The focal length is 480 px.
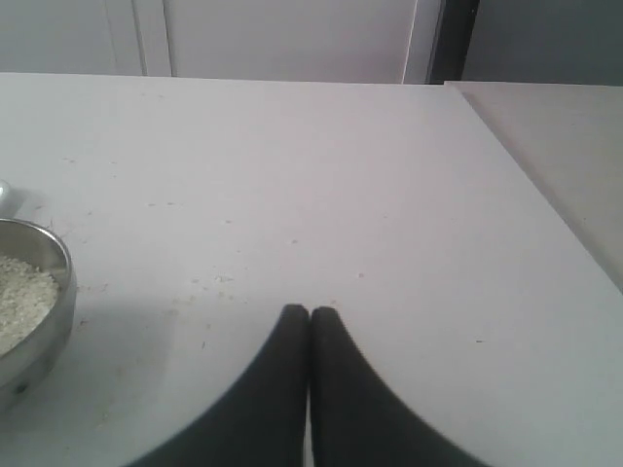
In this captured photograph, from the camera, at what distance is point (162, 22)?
984 millimetres

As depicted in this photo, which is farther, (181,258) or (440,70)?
(440,70)

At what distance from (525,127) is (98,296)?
57.0 cm

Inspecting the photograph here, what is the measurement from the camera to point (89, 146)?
1.762 ft

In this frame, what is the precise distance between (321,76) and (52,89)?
593 mm

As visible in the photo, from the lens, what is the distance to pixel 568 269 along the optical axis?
0.413m

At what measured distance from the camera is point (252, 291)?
364 mm

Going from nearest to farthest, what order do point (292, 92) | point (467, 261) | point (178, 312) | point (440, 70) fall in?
point (178, 312)
point (467, 261)
point (292, 92)
point (440, 70)

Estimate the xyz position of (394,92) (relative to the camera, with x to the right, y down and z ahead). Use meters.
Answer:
(0.124, -0.175, 0.707)

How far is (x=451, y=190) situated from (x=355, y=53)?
0.669 m

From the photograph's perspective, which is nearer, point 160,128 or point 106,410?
point 106,410

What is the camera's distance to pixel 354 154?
55.2 cm

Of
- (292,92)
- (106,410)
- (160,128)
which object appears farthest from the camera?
(292,92)

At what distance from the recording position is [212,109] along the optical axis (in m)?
0.635

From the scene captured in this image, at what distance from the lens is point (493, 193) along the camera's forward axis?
1.662 ft

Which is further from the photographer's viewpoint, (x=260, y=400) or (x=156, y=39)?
(x=156, y=39)

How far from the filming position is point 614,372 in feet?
1.078

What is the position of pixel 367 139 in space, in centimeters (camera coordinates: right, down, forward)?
(6.9, -8.8, 58.3)

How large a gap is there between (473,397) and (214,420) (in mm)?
276

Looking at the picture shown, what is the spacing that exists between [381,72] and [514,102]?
1.441 feet

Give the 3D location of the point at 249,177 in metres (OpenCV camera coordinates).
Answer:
(-0.063, -0.036, 0.497)

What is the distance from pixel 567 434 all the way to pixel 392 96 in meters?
0.508

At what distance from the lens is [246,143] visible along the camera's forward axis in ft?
1.837
